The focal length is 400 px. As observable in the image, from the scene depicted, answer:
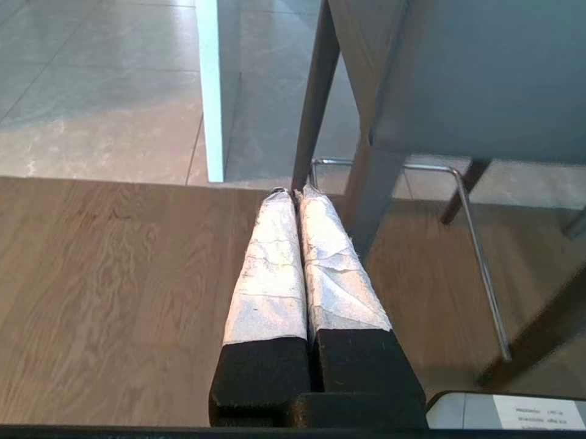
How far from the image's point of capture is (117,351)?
705 millimetres

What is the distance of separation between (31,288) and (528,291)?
1.060 metres

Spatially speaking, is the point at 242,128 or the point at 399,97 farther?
the point at 242,128

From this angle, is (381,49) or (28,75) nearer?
(381,49)

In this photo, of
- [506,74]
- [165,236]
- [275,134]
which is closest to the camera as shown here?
[506,74]

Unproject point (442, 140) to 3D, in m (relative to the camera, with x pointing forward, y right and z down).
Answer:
(0.324, 0.117, -0.062)

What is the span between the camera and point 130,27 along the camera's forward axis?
5.154 ft

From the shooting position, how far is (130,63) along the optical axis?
138.5cm

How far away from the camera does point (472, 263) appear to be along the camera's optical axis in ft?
3.098

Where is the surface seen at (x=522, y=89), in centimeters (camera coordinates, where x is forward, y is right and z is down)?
(29.1, 16.0, -9.1)

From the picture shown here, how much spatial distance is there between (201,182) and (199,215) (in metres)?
0.114

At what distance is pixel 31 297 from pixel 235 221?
1.513 feet

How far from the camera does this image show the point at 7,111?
1.128 metres

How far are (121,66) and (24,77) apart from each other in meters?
0.317

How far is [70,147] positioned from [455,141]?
41.41 inches

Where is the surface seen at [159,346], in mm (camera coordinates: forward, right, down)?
(722, -252, 238)

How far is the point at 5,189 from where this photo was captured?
922 millimetres

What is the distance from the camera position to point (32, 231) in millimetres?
852

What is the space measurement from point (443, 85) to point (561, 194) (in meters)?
1.047

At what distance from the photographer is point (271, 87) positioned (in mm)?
1354

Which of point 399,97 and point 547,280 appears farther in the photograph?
point 547,280

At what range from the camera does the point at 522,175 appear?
117.3 centimetres

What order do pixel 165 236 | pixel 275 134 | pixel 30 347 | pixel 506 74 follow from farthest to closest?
pixel 275 134, pixel 165 236, pixel 30 347, pixel 506 74
